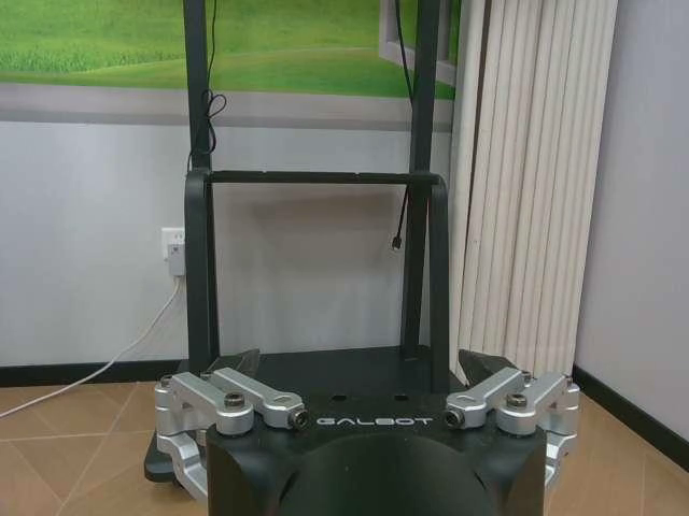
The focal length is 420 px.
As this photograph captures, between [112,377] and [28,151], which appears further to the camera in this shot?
[112,377]

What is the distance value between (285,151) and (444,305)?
55.9 cm

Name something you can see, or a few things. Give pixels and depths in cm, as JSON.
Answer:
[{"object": "black TV stand", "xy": [311, 268], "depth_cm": 117.9}]

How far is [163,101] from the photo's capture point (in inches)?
40.41

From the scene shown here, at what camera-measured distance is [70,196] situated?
3.435 feet

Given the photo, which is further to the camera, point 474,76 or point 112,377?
point 112,377

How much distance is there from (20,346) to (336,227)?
90.2 centimetres

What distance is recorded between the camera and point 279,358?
1.164m

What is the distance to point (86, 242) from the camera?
42.44 inches

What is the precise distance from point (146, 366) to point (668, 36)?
4.919 ft

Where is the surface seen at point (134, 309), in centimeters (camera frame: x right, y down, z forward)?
(-55.5, 13.1, 113.4)

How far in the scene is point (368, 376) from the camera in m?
1.070

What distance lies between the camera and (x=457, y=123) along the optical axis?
1066 mm

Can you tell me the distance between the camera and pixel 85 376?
114.4 cm

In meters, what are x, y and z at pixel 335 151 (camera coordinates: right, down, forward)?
(-0.011, -0.291, 1.114)

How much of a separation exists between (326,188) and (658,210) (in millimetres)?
782

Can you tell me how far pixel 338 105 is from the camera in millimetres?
1088
